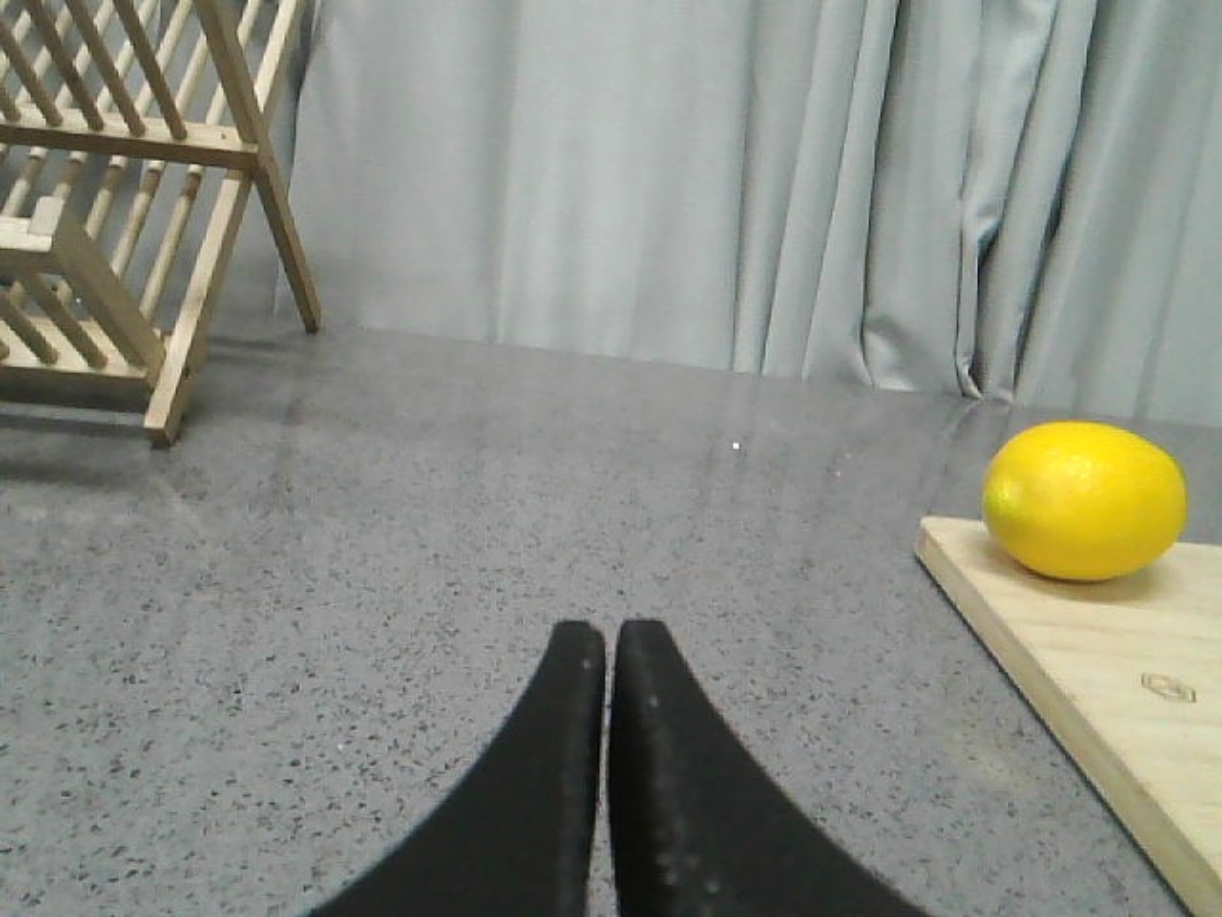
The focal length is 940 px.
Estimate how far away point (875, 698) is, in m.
0.331
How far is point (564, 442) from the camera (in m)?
0.555
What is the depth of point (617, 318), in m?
0.775
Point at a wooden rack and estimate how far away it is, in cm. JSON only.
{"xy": [136, 193], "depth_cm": 56.7}
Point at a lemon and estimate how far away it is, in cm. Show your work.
Position in the image: (1081, 501)
Endpoints: (1085, 421), (1085, 581)
Apparent size = 581 − 421 = 160 px
True size ≈ 6.6 cm
Distance from the camera = focal length × true size / apparent size = 940 × 6.6 / 160 = 38.8 cm
